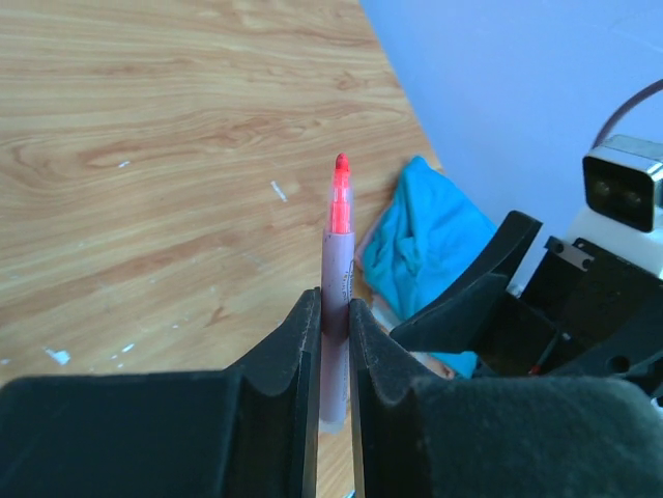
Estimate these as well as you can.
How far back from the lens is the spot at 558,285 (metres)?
about 0.242 m
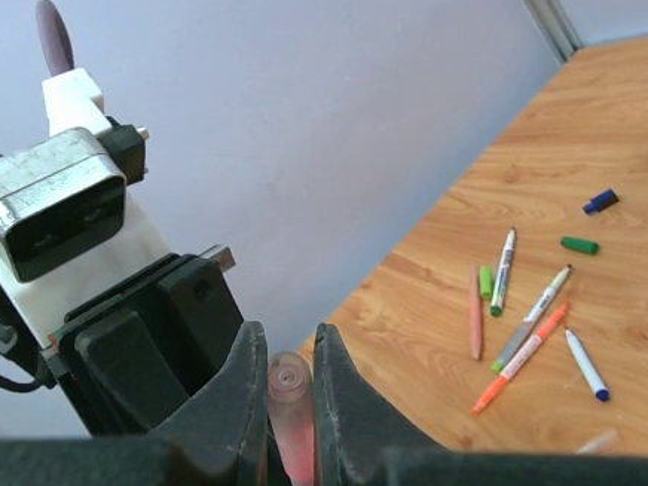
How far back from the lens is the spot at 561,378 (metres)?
about 0.485 m
